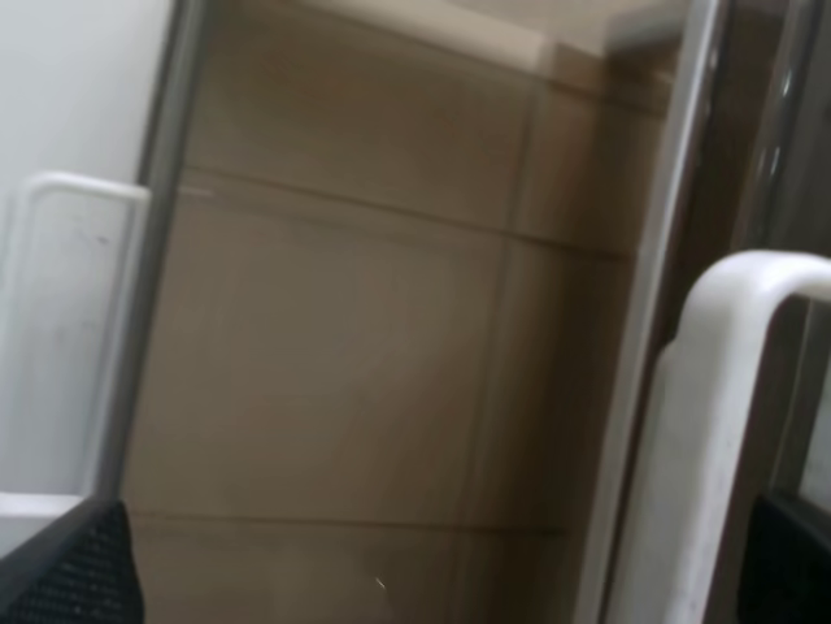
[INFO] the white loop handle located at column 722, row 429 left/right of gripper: right
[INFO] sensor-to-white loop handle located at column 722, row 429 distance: 19 cm
